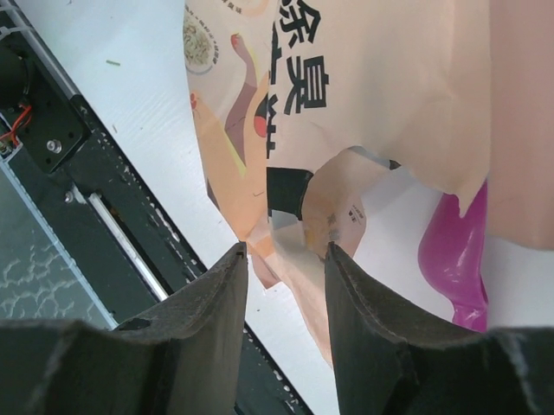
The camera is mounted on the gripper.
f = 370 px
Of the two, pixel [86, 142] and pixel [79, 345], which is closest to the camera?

pixel [79, 345]

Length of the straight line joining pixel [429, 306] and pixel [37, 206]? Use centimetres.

40.8

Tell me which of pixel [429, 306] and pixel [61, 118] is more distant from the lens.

pixel [61, 118]

